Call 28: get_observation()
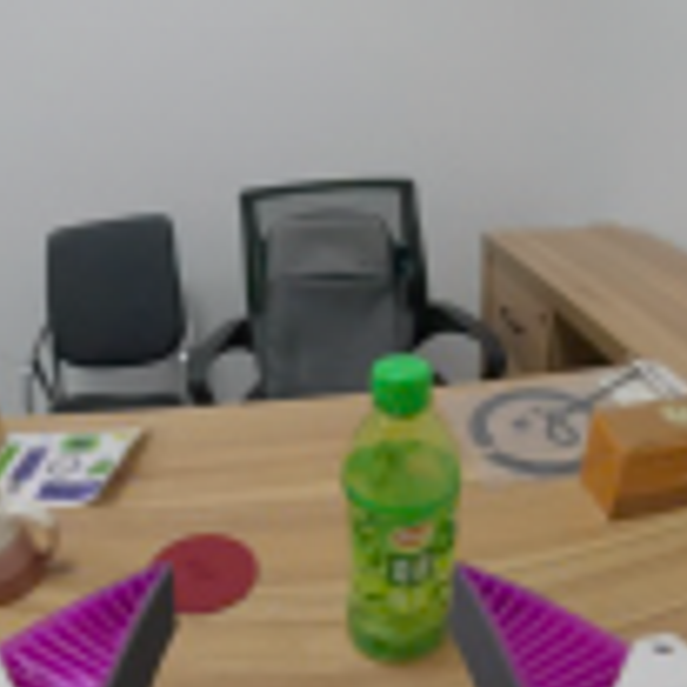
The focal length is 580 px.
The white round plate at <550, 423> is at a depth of 0.593 m.
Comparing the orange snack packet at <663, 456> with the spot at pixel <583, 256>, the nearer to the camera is the orange snack packet at <663, 456>.
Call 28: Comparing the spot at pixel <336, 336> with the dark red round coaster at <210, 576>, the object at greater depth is the spot at pixel <336, 336>.
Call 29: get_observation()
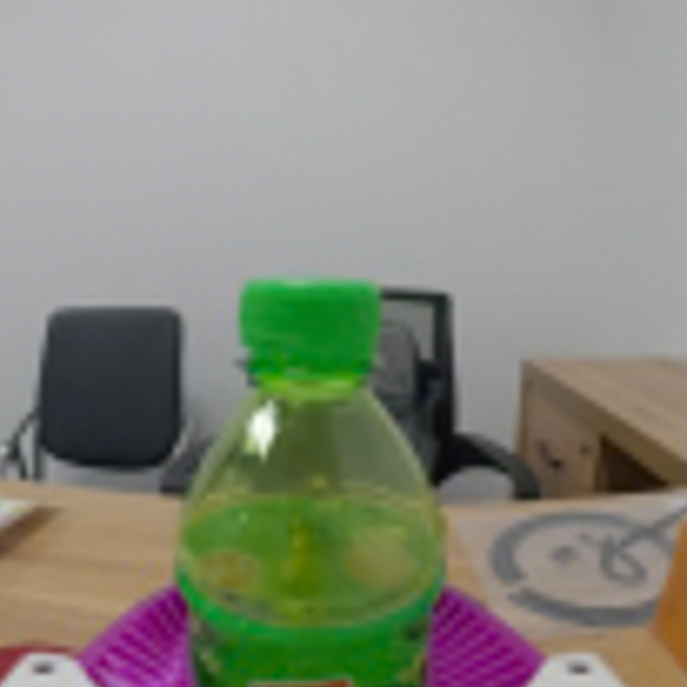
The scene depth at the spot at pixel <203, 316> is 1.597 m.
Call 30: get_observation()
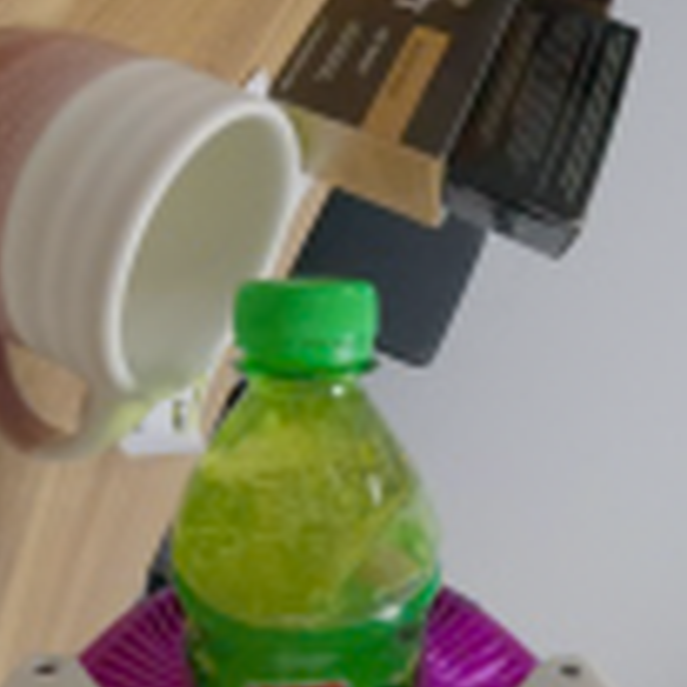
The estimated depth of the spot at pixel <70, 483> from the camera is 0.258 m.
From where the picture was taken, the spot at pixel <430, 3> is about 0.267 m away.
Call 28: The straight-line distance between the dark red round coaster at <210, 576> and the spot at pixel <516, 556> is 0.239 m.
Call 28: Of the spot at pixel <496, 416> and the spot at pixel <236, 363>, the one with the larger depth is the spot at pixel <236, 363>.
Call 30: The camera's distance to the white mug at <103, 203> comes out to 0.093 m.
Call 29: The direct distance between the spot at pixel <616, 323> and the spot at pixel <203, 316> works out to 1.201 m.
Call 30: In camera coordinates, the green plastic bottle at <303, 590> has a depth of 0.092 m.
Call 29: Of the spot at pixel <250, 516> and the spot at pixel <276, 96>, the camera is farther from the spot at pixel <276, 96>.
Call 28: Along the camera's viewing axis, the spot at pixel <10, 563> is 0.373 m out.
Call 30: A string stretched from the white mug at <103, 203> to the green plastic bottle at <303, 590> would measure 0.075 m.
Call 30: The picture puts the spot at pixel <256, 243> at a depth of 0.157 m.
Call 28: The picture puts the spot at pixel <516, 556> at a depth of 0.421 m.
